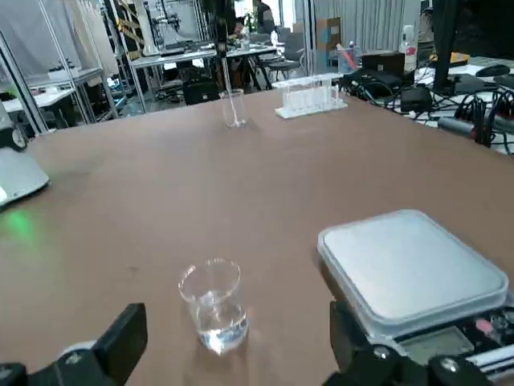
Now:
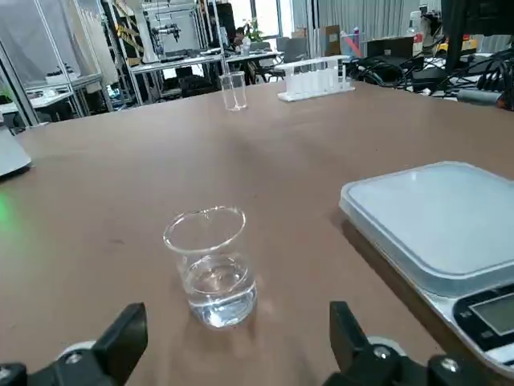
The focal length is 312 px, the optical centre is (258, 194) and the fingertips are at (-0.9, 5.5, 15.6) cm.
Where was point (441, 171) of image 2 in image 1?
[401, 221]
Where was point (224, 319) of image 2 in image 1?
[223, 344]
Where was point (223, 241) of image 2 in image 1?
[224, 292]
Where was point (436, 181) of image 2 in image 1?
[395, 231]
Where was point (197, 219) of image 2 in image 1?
[203, 267]
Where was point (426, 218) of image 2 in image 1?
[379, 268]
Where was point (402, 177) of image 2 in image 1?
[370, 225]
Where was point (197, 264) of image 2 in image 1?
[203, 301]
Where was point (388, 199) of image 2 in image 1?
[354, 247]
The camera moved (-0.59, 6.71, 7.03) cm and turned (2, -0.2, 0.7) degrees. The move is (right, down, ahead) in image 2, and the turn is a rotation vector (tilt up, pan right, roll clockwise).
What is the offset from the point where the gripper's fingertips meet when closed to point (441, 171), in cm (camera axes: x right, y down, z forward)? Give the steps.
Match in image 1: (401, 221)
Lens distortion: small
With the camera's turn undone = (401, 221) rotated by (-2, 0.2, -0.7) degrees = (403, 230)
Shift in y = 230 - 171 = 59 px
Pixels from centre = 230 - 194 = 36 px
Depth = (focal length · move down - pixels from centre · move ahead) / shift = (312 · 6.71 - 36 · 7.03) / 59 = (2093.52 - 253.08) / 59 = 1840.44 / 59 = 31.2 cm
Right of the camera ≈ 18.5 cm
Down from the camera ≈ -2.3 cm
Offset = (right, down, depth) - fingertips = (18.5, -2.3, 31.2) - (-0.9, 5.5, 15.6) = (19.4, -7.8, 15.6) cm
Would closing now pinch that exact spot? no
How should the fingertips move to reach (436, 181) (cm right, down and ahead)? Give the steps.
Match in image 1: (395, 231)
Lens distortion: small
With the camera's turn undone = (395, 231) rotated by (-2, 0.2, -0.7) degrees = (397, 240)
Shift in y = 240 - 181 = 59 px
Pixels from centre = 240 - 194 = 46 px
Depth = (focal length · move down - pixels from centre · move ahead) / shift = (312 · 6.71 - 46 · 7.03) / 59 = (2093.52 - 323.38) / 59 = 1770.14 / 59 = 30.0 cm
Right of the camera ≈ 17.3 cm
Down from the camera ≈ -1.3 cm
Offset = (right, down, depth) - fingertips = (17.3, -1.3, 30.0) - (-0.9, 5.5, 15.6) = (18.2, -6.8, 14.4) cm
Would closing now pinch that exact spot? no
